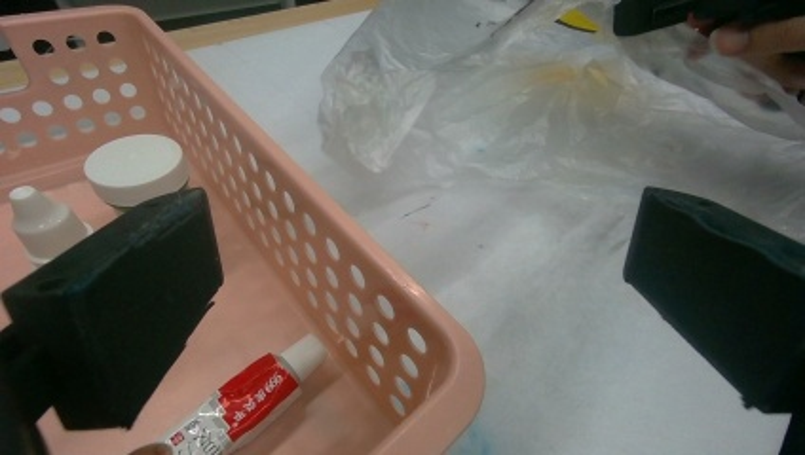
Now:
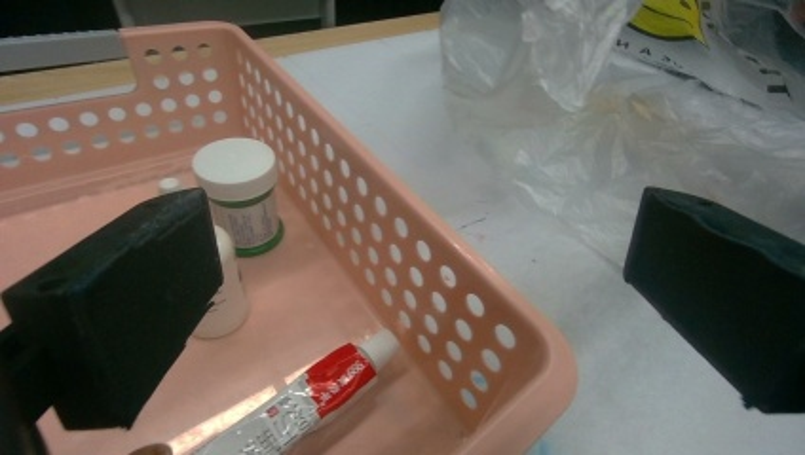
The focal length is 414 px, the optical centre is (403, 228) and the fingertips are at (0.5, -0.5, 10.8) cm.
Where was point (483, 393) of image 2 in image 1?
[407, 399]
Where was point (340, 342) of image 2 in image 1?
[262, 351]
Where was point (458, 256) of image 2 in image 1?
[363, 256]
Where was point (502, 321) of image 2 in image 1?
[411, 324]
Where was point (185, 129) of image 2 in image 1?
[98, 128]
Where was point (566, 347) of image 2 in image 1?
[474, 349]
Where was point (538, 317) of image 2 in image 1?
[446, 319]
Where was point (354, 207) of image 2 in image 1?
[268, 204]
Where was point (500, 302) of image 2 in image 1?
[406, 305]
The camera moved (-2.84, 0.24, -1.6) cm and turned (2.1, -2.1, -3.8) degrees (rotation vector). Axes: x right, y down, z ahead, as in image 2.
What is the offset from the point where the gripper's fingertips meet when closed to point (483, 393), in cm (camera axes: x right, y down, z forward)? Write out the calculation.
Same point in image 1: (407, 399)
Lens distortion: small
With the camera's turn undone = (407, 399) rotated by (-2.1, 2.1, 3.8) degrees = (410, 418)
Parallax in x = 410 - 483 = -73 px
Pixels from centre = 410 - 403 = 7 px
Depth = (focal length * move right - pixels from centre * move ahead) / parallax = (414 * (-2.84) - 7 * (-1.6)) / (-73) = (-1175.76 - (-11.2)) / (-73) = -1164.56 / (-73) = 16.0 cm
Right of the camera = (x - centre x) * depth / focal length = (483 - 403) * 16.0 / 414 = 3.1 cm
Down from the camera = (y - centre y) * depth / focal length = (393 - 228) * 16.0 / 414 = 6.4 cm
From the fingertips = (right, down, depth) - fingertips = (3.1, 6.4, 16.0) - (0.5, -0.5, 10.8) = (2.6, 6.9, 5.2) cm
If I closed now, would that point be between the fingertips? no
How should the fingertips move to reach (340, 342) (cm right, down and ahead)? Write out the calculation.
Same point in image 1: (262, 351)
Lens distortion: small
With the camera's turn undone = (262, 351) rotated by (-2.1, 2.1, 3.8) degrees = (269, 357)
Parallax in x = 269 - 340 = -71 px
Pixels from centre = 269 - 403 = -134 px
Depth = (focal length * move right - pixels from centre * move ahead) / parallax = (414 * (-2.84) - (-134) * (-1.6)) / (-71) = (-1175.76 - 214.4) / (-71) = -1390.16 / (-71) = 19.6 cm
Right of the camera = (x - centre x) * depth / focal length = (340 - 403) * 19.6 / 414 = -3.0 cm
Down from the camera = (y - centre y) * depth / focal length = (342 - 228) * 19.6 / 414 = 5.4 cm
From the fingertips = (right, down, depth) - fingertips = (-3.0, 5.4, 19.6) - (0.5, -0.5, 10.8) = (-3.5, 5.9, 8.8) cm
If I closed now, would that point be between the fingertips? no
